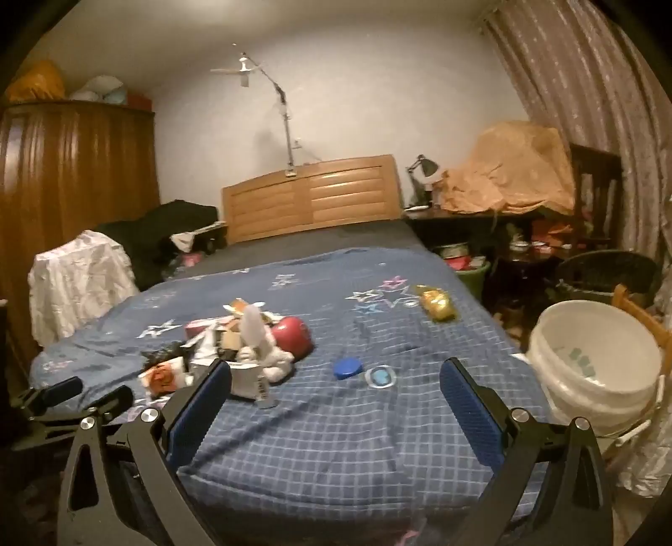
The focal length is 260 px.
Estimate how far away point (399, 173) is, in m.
1.925
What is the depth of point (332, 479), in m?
0.194
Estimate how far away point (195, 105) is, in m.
1.920
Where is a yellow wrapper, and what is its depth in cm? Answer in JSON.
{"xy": [435, 300], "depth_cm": 46.7}
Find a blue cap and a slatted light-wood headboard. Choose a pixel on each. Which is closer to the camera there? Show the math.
Blue cap: pixel (346, 368), depth ~ 36.1 cm
Slatted light-wood headboard: pixel (327, 194), depth ~ 201.5 cm
Depths: 36.1 < 201.5
Answer: blue cap
